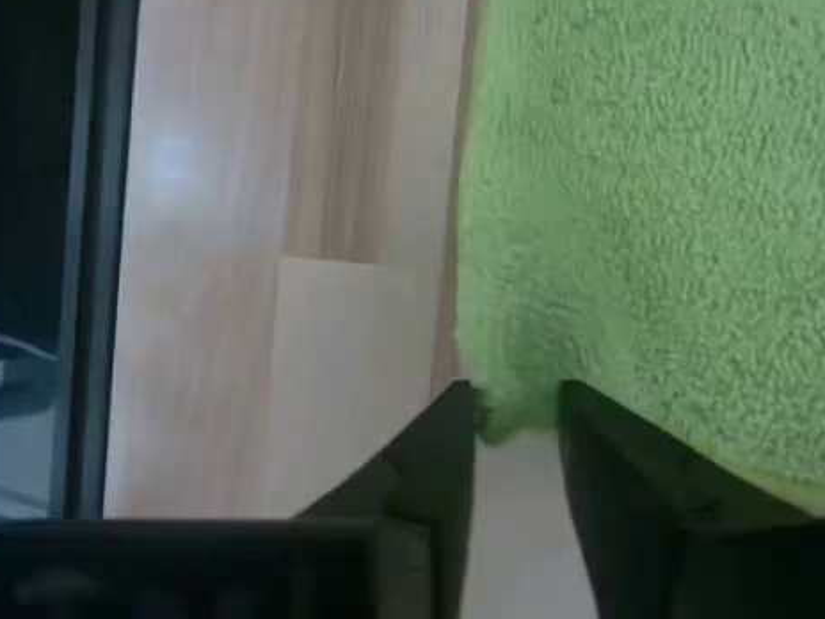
For alignment with the lime green towel at x=745, y=198, how much vertical motion in the tool frame does the gripper need? A rough figure will do. -> 3 centimetres up.
You're trying to reach the lime green towel at x=745, y=198. Move left or right? -> Right.
Along the approach axis only, how far from the fingertips to the lime green towel at x=745, y=198? A rough figure will do. -> 2 centimetres.
